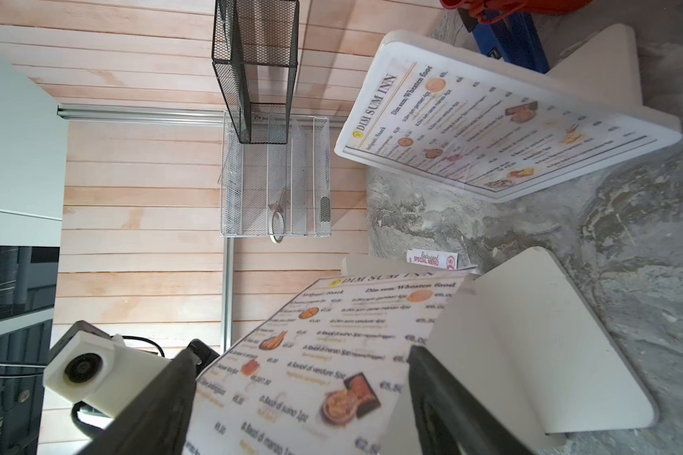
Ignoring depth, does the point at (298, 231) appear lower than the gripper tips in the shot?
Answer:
no
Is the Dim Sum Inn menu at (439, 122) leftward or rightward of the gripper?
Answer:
right
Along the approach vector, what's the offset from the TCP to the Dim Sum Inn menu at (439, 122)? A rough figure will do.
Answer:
0.18m
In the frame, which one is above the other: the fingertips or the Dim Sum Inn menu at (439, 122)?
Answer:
the Dim Sum Inn menu at (439, 122)
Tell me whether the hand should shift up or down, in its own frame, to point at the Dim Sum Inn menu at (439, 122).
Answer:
up
